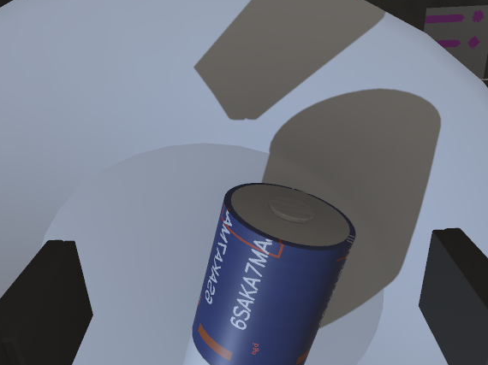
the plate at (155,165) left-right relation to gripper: left
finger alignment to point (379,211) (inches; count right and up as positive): +1.4, +0.0
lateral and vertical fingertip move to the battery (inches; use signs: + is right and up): +0.1, -0.3
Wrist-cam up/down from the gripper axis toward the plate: up
